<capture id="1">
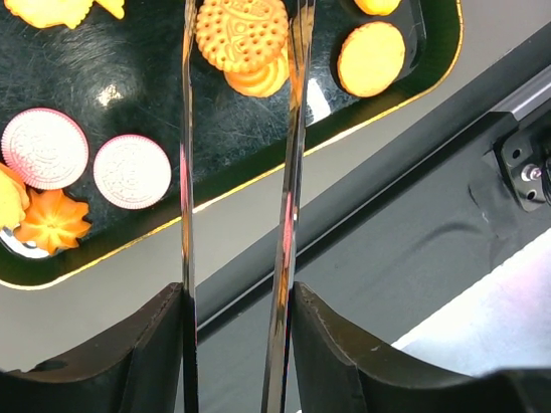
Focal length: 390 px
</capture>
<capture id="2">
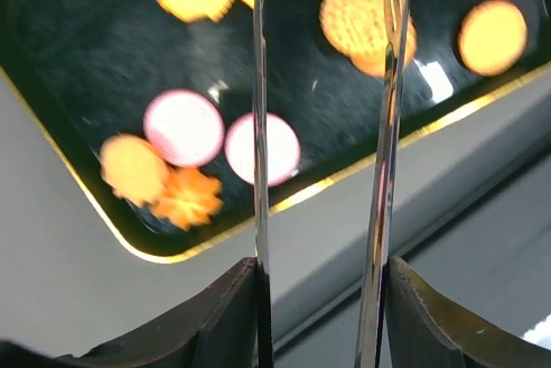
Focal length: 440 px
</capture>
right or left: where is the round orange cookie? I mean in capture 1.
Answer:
Right.
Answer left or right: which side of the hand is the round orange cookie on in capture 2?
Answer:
Left.
